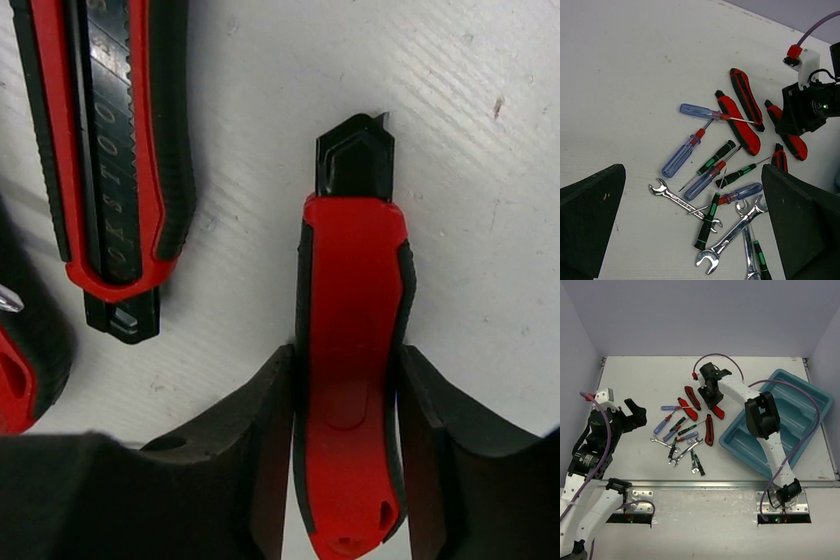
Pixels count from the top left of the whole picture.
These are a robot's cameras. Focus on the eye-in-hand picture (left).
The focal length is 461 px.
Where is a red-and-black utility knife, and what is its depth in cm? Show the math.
Pixel: (346, 339)
Edges: (295, 334), (401, 338)
Apparent size = √((401 − 295)² + (338 − 334)²) = 106 px
True size ≈ 3.0 cm
Distance = focal length × true size / apparent size = 461 × 3.0 / 106 = 13.0 cm
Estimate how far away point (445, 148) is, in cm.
12.2
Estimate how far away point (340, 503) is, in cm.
15.3
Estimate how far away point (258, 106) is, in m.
0.11
